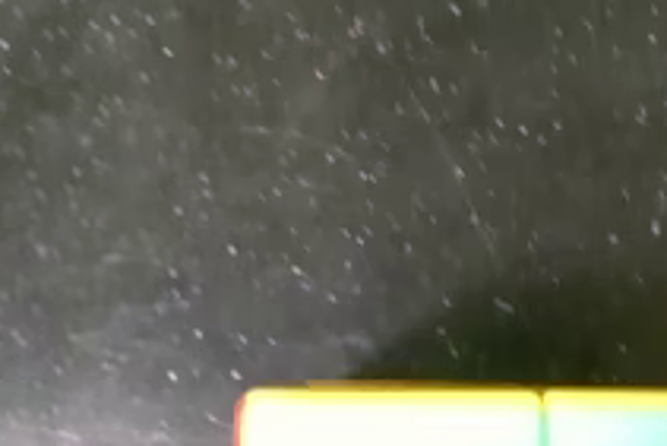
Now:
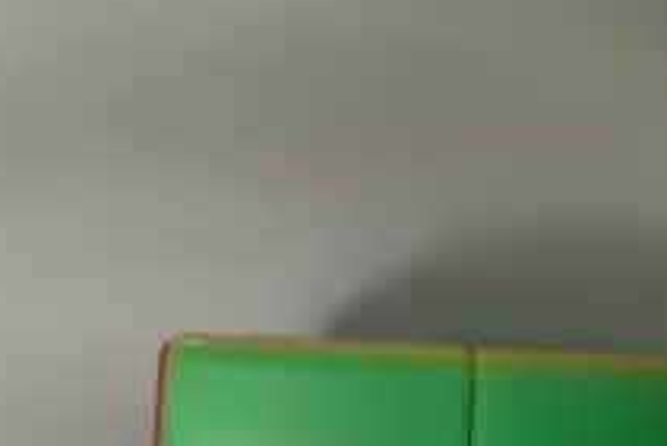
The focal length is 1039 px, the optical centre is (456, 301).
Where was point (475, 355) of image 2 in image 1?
moved
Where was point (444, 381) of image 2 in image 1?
moved
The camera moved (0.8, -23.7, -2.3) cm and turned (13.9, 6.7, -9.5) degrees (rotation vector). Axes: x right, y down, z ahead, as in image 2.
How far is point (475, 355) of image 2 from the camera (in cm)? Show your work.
Same point in image 1: it moved, so can't triangulate
Depth ≈ 8.9 cm
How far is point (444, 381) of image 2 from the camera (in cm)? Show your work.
Same point in image 1: it moved, so can't triangulate
Depth ≈ 8.8 cm
